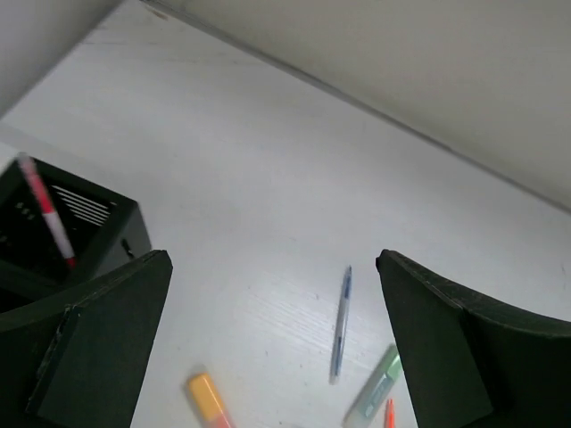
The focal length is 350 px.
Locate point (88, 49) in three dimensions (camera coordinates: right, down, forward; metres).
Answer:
(-0.290, -0.247, 0.503)

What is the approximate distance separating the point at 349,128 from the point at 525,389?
54.2 centimetres

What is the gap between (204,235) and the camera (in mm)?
439

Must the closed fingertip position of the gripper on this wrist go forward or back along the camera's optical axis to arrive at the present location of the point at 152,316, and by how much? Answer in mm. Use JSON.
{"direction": "back", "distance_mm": 19}

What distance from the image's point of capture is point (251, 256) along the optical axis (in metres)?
0.44

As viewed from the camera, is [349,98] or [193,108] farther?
[349,98]

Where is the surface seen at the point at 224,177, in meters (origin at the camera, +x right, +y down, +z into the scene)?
(-0.087, -0.056, 0.478)

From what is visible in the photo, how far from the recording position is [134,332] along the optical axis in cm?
11.5

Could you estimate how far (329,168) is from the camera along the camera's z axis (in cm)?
52.9

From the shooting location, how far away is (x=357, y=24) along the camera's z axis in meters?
0.51

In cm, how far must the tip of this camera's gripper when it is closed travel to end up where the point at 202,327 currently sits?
28.5

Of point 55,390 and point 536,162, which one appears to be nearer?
point 55,390

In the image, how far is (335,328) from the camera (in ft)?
1.43

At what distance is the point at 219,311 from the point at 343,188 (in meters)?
0.25

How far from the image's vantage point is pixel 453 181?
1.914 ft

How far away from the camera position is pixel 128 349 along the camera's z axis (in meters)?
0.11

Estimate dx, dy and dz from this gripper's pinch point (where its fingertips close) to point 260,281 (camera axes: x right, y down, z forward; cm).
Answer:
(-2.8, 6.1, 28.5)

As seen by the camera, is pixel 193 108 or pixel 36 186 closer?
pixel 36 186

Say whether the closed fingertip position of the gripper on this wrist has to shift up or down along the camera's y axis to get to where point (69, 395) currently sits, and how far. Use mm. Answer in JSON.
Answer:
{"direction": "down", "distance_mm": 26}

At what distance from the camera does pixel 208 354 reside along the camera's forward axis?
0.39 m

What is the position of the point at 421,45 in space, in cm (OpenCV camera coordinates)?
(19.2, -25.0, 49.7)

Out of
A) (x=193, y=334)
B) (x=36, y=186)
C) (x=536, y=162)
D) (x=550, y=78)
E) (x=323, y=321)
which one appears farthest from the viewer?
(x=536, y=162)

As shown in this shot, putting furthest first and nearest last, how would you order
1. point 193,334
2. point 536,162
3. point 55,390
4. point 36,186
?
point 536,162, point 193,334, point 36,186, point 55,390

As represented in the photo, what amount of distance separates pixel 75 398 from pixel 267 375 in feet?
1.11

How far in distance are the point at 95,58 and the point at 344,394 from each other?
56.6cm

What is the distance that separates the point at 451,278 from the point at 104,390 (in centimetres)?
50.3
